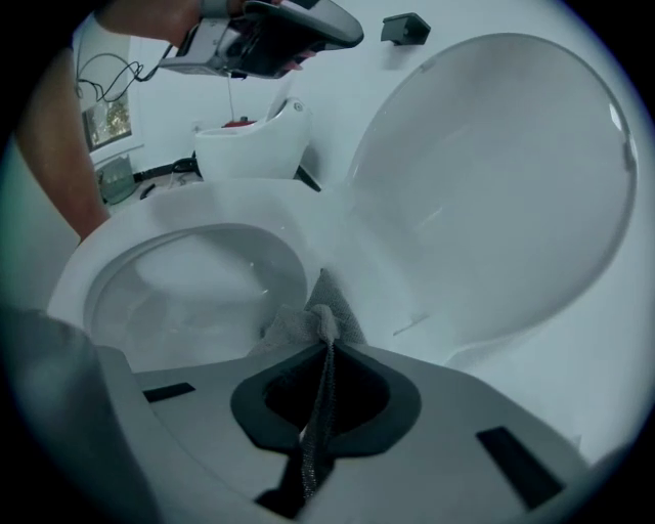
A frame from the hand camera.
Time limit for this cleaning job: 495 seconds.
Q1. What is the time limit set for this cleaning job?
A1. 495 seconds

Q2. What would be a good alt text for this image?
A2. Fisheye view of a gripper wiping a white toilet with a grey cloth in a white room.

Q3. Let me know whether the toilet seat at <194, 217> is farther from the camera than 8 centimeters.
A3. Yes.

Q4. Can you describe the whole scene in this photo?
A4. A wrist or hand-held gripper camera looks down at a white toilet with its lid raised, and a grey cloth is pinched in the gripper. A person's arms reach in from the upper left, with one hand on another grey and black device. Behind them are white walls, a white tub-shaped object and part of a window.

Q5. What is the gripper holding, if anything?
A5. A grey cloth

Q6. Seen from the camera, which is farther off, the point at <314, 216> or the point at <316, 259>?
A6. point at <314, 216>

